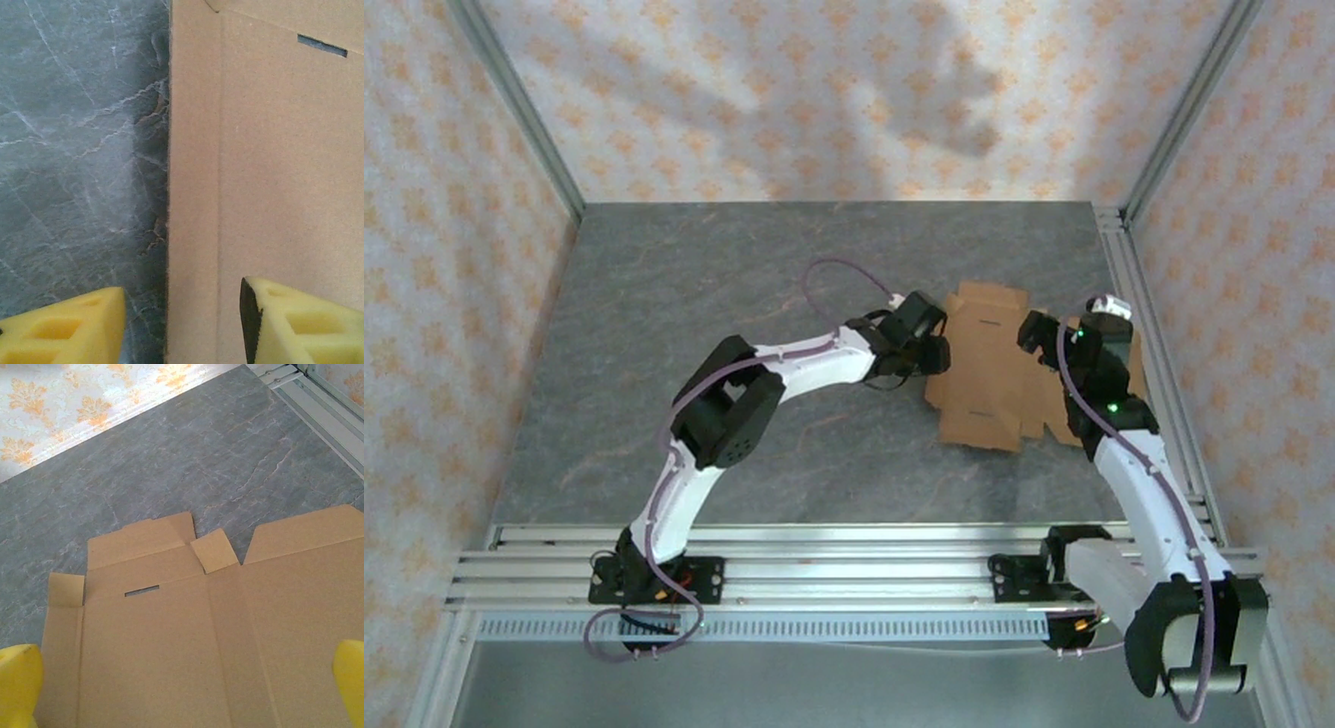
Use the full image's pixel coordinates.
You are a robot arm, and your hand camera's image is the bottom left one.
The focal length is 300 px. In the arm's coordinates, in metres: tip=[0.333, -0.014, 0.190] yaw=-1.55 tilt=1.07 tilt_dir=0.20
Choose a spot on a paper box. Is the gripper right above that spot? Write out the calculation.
Paper box: pixel (190, 644)
Going straight down, the gripper lands at: (255, 705)
Gap right in the image: about -0.053 m
Gap up in the image: about 0.051 m
Image right, in the arm's axes = (cos(yaw), sin(yaw)) = (cos(-1.55), sin(-1.55)) = (0.021, -1.000)
Image up, in the arm's axes = (-sin(yaw), cos(yaw)) = (1.000, 0.021)
Move = gap right * image right + gap up * image up = -0.053 * (0.021, -1.000) + 0.051 * (1.000, 0.021) = (0.050, 0.054) m
Goal = tip + move = (0.333, -0.014) + (0.050, 0.054) = (0.383, 0.040) m
Distance to move = sqrt(0.050^2 + 0.054^2) = 0.074 m
Lined up (within 0.02 m)? 0.074 >= 0.02, so no
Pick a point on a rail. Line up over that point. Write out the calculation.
Rail: pixel (349, 432)
Going straight down, the gripper lands at: (255, 705)
Gap right in the image: about 0.153 m
Gap up in the image: about 0.297 m
Image right, in the arm's axes = (cos(yaw), sin(yaw)) = (cos(-1.55), sin(-1.55)) = (0.021, -1.000)
Image up, in the arm's axes = (-sin(yaw), cos(yaw)) = (1.000, 0.021)
Move = gap right * image right + gap up * image up = 0.153 * (0.021, -1.000) + 0.297 * (1.000, 0.021) = (0.300, -0.147) m
Goal = tip + move = (0.333, -0.014) + (0.300, -0.147) = (0.633, -0.161) m
Distance to move = sqrt(0.300^2 + (-0.147)^2) = 0.334 m
Already lined up (within 0.02 m)? 0.334 >= 0.02, so no
